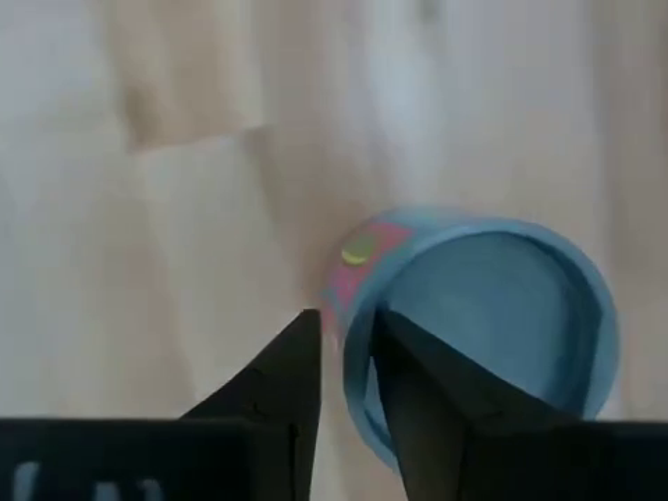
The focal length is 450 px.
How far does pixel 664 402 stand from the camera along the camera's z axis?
0.173 meters

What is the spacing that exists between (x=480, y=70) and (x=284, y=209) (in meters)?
0.076

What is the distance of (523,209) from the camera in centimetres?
15.4

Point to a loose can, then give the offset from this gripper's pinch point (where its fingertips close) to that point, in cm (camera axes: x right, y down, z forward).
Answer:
(480,338), offset (3.5, 0.4, 1.4)

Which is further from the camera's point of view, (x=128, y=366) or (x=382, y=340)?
(x=128, y=366)

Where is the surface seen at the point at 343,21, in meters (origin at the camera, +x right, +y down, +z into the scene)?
(0.003, -0.069, 0.138)

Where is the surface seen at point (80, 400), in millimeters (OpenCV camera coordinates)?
(-86, 50, 146)

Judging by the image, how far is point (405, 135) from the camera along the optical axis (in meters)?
0.146

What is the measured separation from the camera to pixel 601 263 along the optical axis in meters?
0.161

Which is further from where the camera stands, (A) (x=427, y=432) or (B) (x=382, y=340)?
(B) (x=382, y=340)

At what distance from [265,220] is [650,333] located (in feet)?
0.470

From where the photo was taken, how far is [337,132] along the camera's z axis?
143 mm

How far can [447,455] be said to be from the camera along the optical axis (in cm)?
6.9

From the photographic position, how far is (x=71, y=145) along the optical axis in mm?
133

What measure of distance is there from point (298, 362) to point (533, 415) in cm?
3.6

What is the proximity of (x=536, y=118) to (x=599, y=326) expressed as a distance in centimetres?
6.9

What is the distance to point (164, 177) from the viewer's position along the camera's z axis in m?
0.138

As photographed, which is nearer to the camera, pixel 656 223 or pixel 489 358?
pixel 489 358
